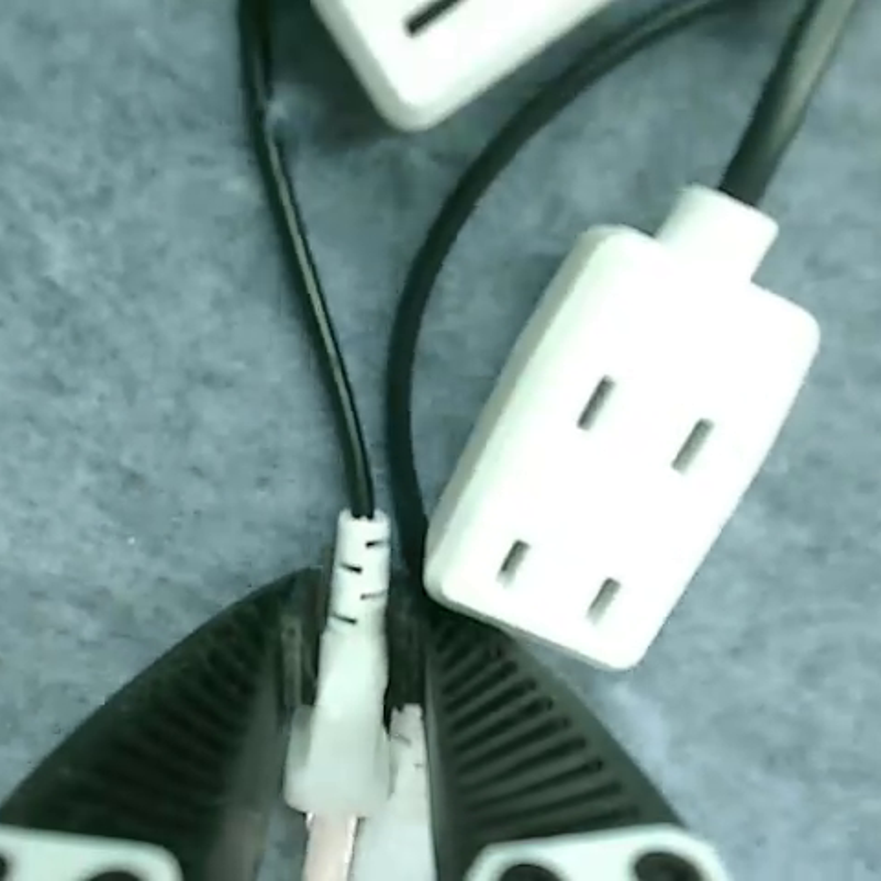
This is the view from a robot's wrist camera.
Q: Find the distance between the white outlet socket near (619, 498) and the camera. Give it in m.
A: 0.096
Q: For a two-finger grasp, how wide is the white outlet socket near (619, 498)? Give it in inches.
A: 1.2
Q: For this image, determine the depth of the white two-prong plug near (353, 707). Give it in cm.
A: 11.5
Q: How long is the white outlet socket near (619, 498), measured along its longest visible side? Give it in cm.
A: 5.4
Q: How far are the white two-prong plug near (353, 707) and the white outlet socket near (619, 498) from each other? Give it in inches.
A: 1.9
